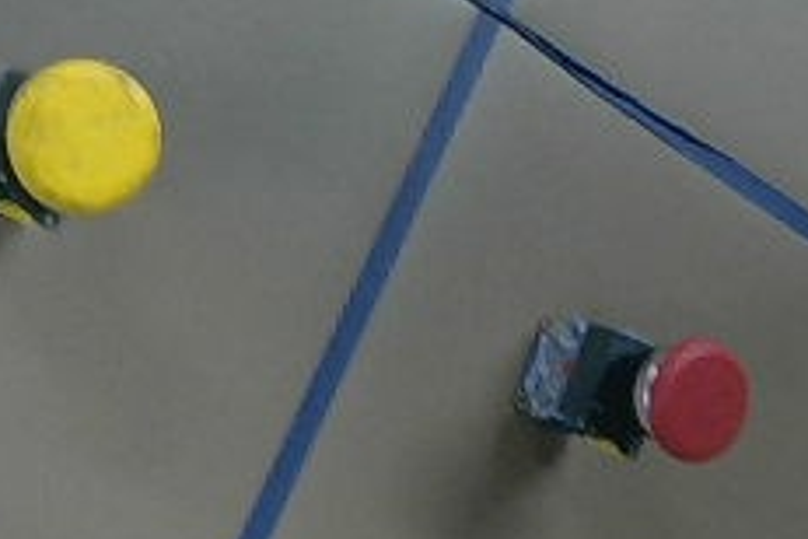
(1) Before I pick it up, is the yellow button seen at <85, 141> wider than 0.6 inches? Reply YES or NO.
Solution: YES
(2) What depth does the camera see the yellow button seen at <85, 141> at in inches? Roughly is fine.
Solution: 16 inches
